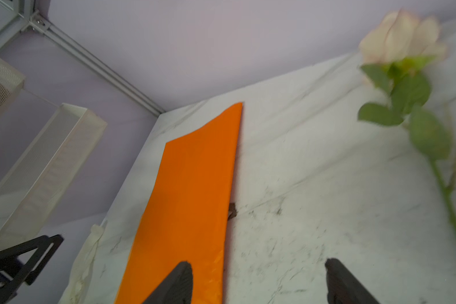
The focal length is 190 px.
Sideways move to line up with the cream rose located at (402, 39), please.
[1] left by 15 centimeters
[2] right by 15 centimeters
2
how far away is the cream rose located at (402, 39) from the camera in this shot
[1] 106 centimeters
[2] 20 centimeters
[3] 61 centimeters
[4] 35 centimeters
2
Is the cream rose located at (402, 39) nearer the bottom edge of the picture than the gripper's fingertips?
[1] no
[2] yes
1
